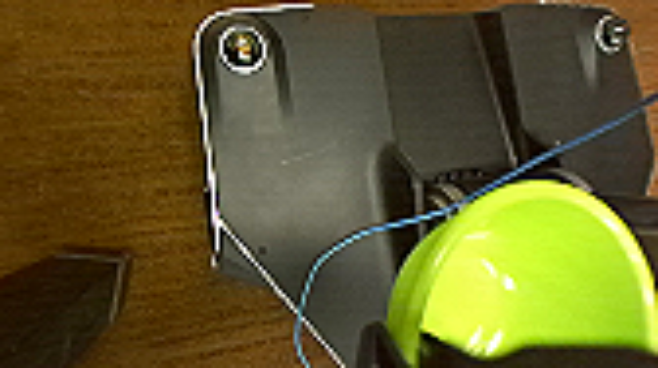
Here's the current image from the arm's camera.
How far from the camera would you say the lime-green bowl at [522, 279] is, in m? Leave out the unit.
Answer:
0.151
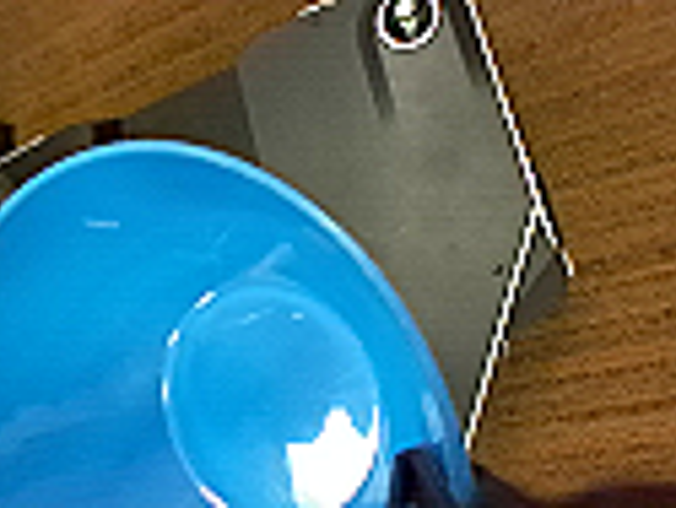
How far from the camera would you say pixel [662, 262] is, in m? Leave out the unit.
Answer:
0.576
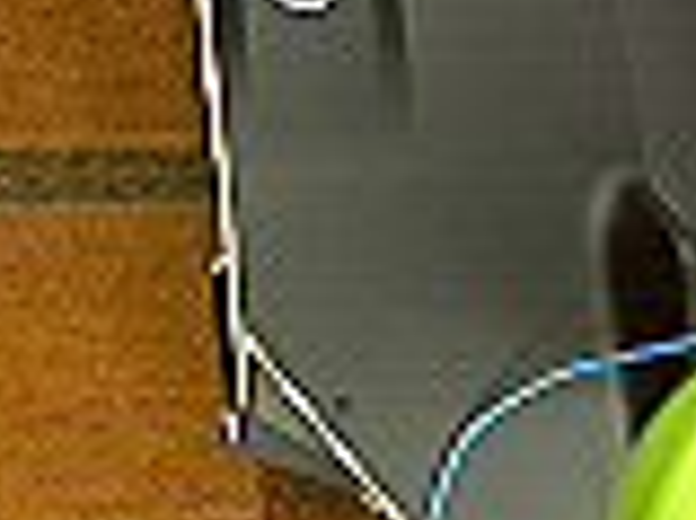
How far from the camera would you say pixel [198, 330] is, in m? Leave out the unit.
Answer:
0.710
